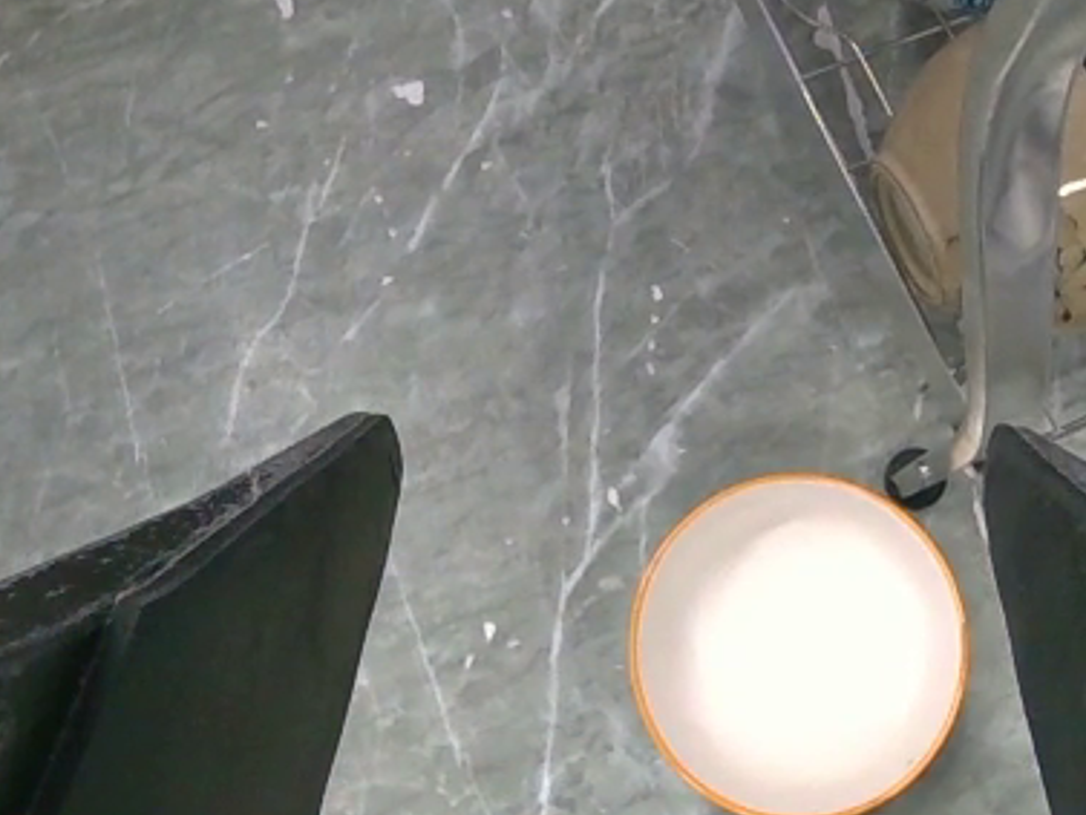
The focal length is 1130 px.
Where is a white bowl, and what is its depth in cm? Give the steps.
Location: (799, 637)
Edge pixels: (629, 650), (966, 650)
Span in the image = 966 - 629 = 337 px
Actual span ~ 11.3 cm
Depth = focal length * actual span / span in the image = 1130 * 11.3 / 337 = 37.9 cm
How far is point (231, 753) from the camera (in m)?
0.102
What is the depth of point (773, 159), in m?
0.471
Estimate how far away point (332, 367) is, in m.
0.446
